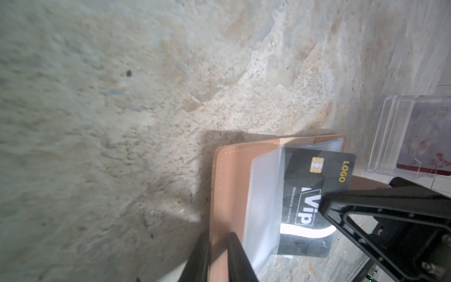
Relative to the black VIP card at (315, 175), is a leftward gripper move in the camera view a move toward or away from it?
away from
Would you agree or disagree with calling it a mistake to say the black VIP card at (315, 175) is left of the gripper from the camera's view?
agree
